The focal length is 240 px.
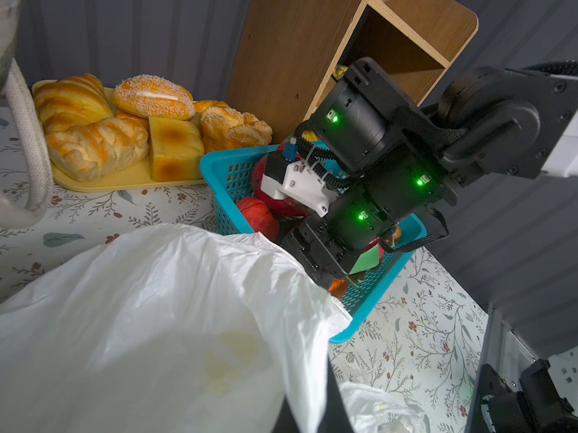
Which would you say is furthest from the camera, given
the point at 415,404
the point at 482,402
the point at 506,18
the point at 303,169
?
the point at 506,18

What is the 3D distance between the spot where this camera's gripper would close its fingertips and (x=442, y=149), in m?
0.152

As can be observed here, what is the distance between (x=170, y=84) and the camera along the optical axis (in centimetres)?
41.0

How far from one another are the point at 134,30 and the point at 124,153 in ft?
0.692

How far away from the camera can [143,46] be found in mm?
440

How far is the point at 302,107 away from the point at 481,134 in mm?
301

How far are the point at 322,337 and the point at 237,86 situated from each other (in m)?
0.569

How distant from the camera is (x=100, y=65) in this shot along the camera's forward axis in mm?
428

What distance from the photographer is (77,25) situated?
1.250ft

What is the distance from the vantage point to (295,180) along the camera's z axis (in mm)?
258

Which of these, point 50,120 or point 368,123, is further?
point 50,120

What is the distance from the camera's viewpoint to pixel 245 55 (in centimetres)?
51.0

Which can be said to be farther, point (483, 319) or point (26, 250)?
point (483, 319)

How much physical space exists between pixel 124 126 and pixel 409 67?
0.582m

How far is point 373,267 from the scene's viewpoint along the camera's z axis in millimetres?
361

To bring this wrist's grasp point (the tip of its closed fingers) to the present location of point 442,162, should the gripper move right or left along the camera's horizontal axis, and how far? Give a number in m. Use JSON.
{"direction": "right", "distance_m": 0.100}

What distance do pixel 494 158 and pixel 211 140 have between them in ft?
1.236

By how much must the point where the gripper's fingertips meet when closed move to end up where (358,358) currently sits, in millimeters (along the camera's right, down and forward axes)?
(95, 143, 252)

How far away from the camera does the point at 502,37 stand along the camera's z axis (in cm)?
47.6

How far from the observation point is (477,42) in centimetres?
50.7

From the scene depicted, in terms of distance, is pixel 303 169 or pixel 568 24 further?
pixel 568 24

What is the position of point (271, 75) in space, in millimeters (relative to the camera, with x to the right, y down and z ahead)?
(-29, -243, 453)

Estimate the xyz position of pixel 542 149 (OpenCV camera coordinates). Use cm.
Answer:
(16.9, -4.2, 14.6)

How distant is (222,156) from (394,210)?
22.6 centimetres

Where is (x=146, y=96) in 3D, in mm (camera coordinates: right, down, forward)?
(-210, -168, 384)

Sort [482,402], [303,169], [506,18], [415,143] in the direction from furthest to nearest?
1. [506,18]
2. [482,402]
3. [303,169]
4. [415,143]

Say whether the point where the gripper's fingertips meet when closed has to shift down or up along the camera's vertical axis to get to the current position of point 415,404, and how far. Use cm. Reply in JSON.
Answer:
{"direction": "down", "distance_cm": 20.4}
